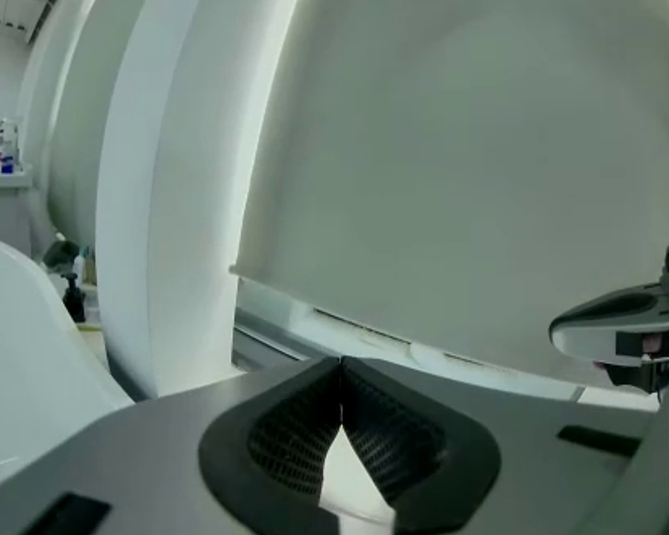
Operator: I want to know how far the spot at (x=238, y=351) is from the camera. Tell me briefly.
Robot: Roughly 67.1 centimetres from the viewpoint.
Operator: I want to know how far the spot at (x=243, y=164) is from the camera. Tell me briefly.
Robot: Roughly 42.1 centimetres from the viewpoint.
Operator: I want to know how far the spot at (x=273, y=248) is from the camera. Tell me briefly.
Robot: Roughly 42.8 centimetres from the viewpoint.
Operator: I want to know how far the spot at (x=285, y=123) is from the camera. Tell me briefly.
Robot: Roughly 37.4 centimetres from the viewpoint.
